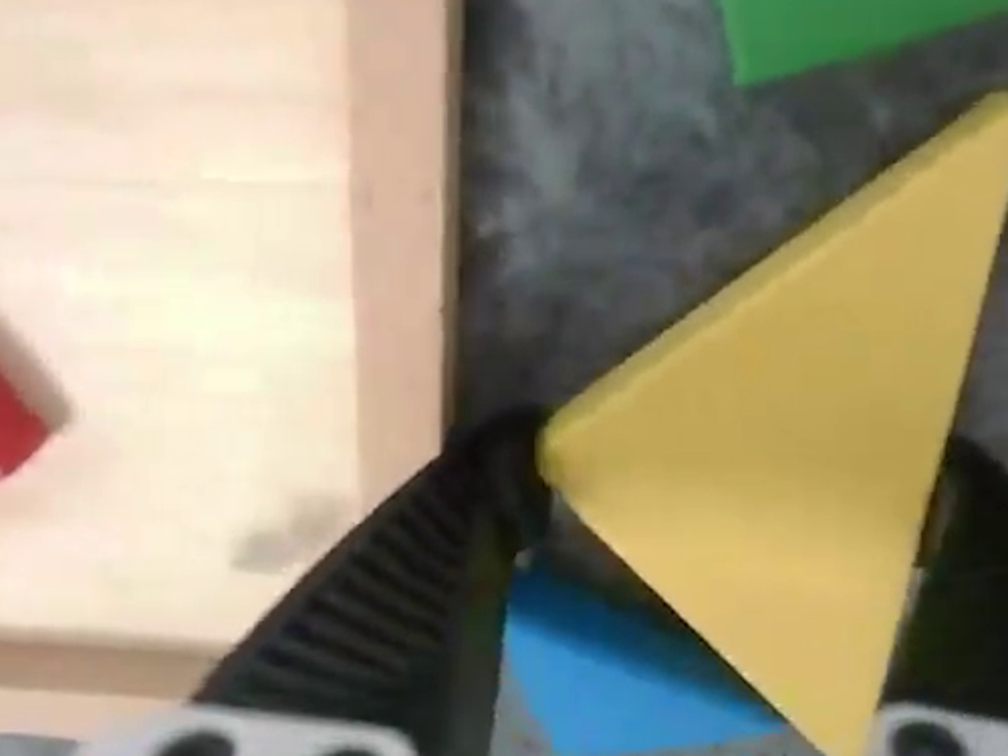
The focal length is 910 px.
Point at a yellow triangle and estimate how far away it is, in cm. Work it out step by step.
Location: (754, 458)
Opposite edges: (635, 357), (943, 437)
Span in pixels = √((943 - 635)² + (437 - 357)²) = 318 px
Real span ≈ 4.0 cm
Distance = focal length × real span / span in pixels = 910 × 4.0 / 318 = 11.4 cm
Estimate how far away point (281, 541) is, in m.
0.142
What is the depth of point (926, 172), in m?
0.105
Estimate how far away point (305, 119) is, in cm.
11.4
